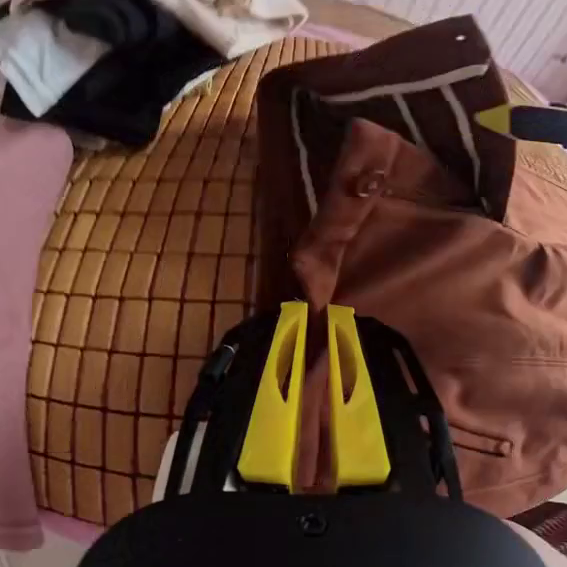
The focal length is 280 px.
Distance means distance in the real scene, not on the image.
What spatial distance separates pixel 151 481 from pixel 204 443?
0.429ft

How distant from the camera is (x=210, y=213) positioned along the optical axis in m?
0.245

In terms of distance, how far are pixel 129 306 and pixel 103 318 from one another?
0.074 ft

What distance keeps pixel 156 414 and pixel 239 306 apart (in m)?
0.095

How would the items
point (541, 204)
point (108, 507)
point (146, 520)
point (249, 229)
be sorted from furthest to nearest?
point (541, 204)
point (249, 229)
point (108, 507)
point (146, 520)

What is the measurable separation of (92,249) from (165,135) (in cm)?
16.3

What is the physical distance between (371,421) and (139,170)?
11.86 inches

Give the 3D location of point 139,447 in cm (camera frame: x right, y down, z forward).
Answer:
(-9.7, 10.3, 15.3)

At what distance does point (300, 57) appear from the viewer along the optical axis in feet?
1.549

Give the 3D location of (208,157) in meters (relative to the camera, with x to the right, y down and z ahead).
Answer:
(-0.081, -0.132, 0.280)

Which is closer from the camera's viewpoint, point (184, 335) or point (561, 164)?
point (184, 335)

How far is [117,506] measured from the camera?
132 millimetres

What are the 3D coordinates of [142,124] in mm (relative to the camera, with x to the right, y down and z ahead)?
(-150, -164, 251)

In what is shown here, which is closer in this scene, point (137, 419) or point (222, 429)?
point (222, 429)

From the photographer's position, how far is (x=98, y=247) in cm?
21.6

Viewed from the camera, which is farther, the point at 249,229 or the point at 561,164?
the point at 561,164

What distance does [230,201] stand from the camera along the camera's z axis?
254 mm

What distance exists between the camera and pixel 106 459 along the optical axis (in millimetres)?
145

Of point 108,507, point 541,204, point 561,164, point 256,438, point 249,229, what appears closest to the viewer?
point 256,438

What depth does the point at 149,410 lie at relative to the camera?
0.542 ft

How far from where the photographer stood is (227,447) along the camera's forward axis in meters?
0.064

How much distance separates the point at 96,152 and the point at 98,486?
0.321 metres

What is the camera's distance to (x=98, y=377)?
17.0 centimetres
